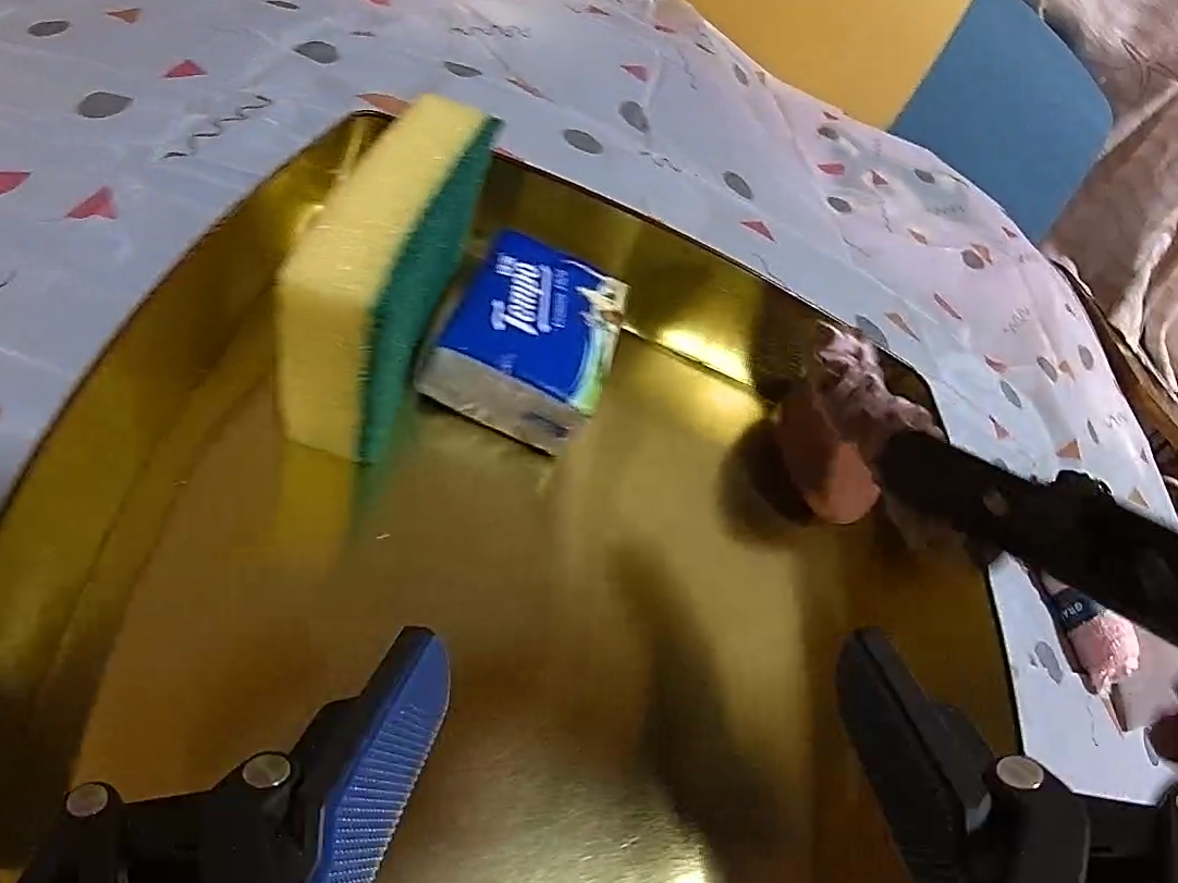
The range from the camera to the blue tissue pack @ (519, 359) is 19.6 cm.
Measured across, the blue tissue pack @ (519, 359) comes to 5.2 cm.
